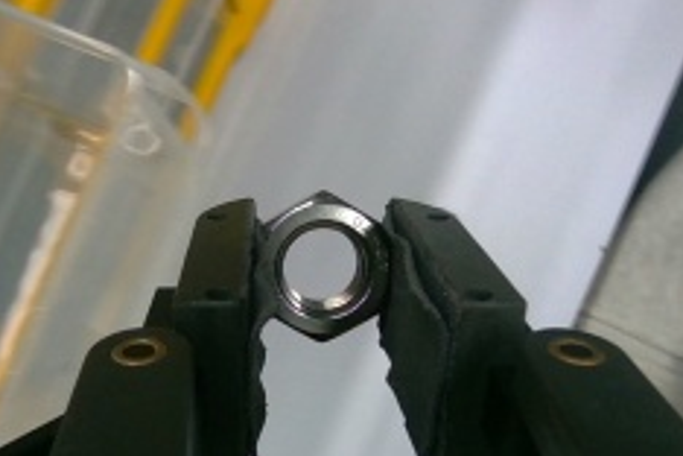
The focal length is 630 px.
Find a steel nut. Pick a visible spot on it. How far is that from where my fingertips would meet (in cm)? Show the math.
Where the fingertips would meet: at (337, 317), depth: about 11.2 cm
Steel nut: at (319, 317), depth: about 11.2 cm
Forward = object depth - fingertip depth = 11.2 - 11.2 = 0.0 cm
Right of the fingertips: about -0.3 cm
Down from the fingertips: about 0.0 cm
Distance = sqrt(forward^2 + right^2 + down^2) = sqrt(0.0^2 + (-0.3)^2 + 0.0^2) = 0.3 cm
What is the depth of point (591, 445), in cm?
6.2
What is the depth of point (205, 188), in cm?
41.0
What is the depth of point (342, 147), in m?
0.405
